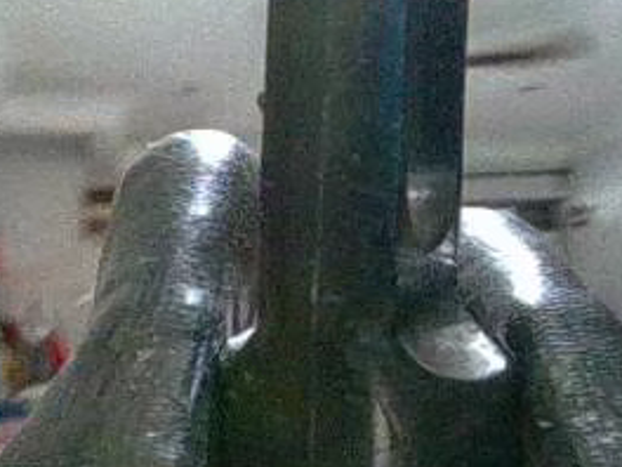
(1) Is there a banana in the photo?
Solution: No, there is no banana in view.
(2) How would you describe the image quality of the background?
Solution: blurry and grainy
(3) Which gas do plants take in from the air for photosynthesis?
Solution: Plants take in carbon dioxide for photosynthesis.
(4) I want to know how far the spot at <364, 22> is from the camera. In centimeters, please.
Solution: 6 centimeters from the camera.
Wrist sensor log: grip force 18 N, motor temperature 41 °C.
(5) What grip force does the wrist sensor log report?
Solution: 18 N
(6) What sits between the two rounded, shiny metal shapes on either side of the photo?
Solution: a dark metal bar
